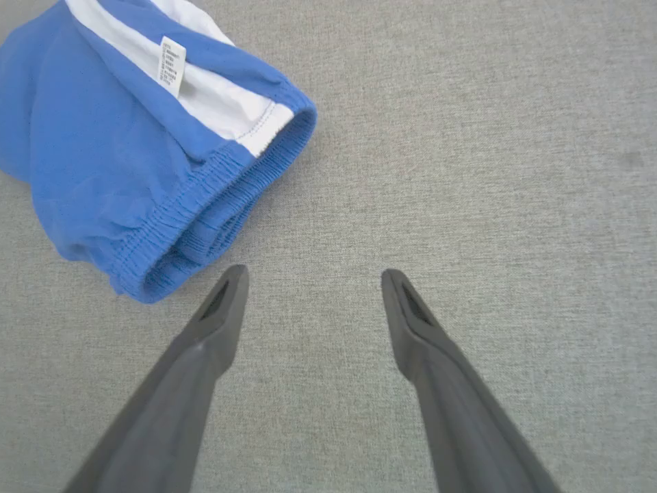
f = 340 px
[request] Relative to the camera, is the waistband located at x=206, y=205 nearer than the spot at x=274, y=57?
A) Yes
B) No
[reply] A
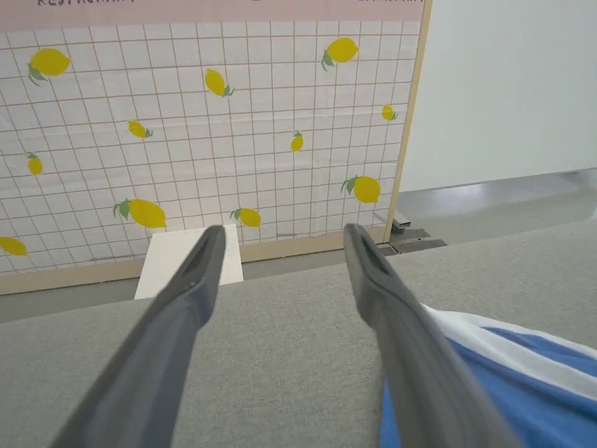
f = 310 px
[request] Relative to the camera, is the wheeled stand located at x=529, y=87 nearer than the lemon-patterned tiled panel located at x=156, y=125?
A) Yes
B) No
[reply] B
